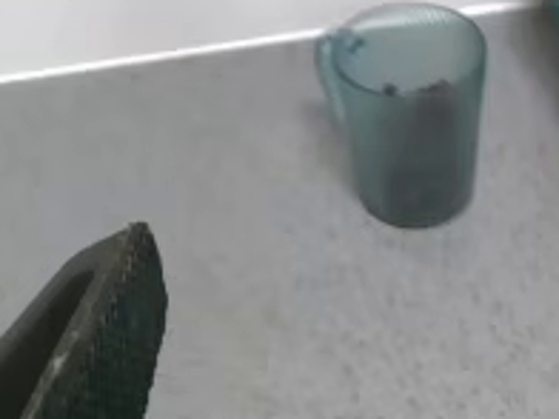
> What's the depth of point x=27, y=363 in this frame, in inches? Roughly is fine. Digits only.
4
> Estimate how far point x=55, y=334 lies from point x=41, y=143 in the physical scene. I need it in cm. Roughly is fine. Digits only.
59
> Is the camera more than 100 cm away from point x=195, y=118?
Nope
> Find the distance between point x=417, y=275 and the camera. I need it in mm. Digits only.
532
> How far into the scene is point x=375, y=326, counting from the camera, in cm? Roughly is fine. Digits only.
51
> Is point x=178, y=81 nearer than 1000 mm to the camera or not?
Yep
